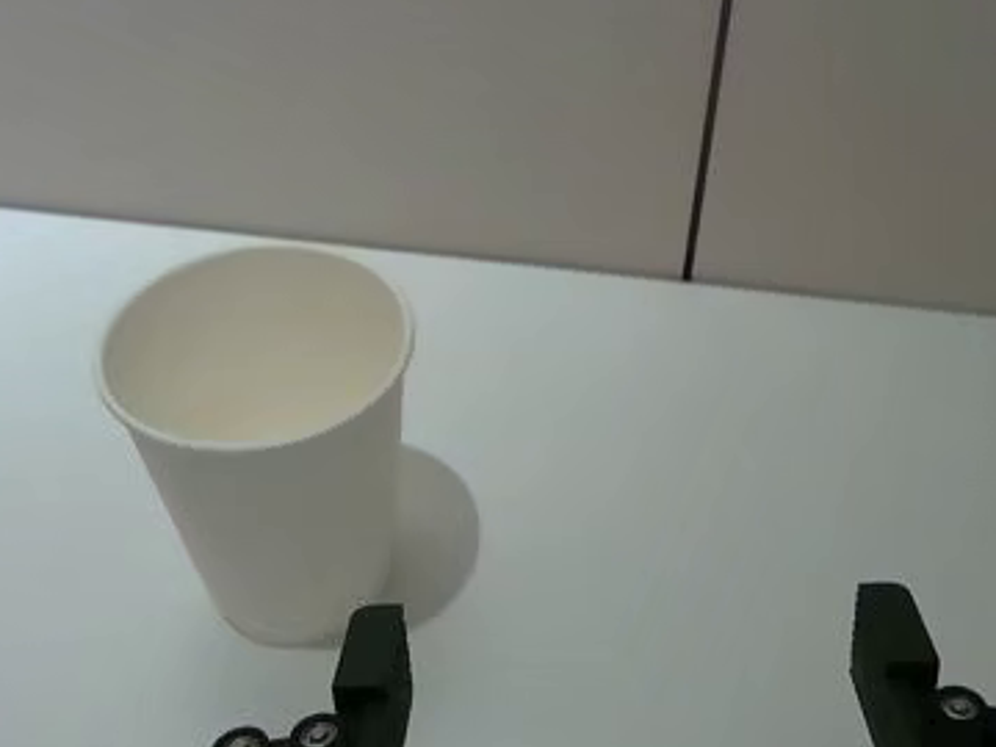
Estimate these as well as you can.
Is the white paper cup's width bigger than 7 inches? Answer in JSON. Answer: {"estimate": false}
length the white paper cup please
[inches] Answer in JSON. Answer: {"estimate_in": 4.9}
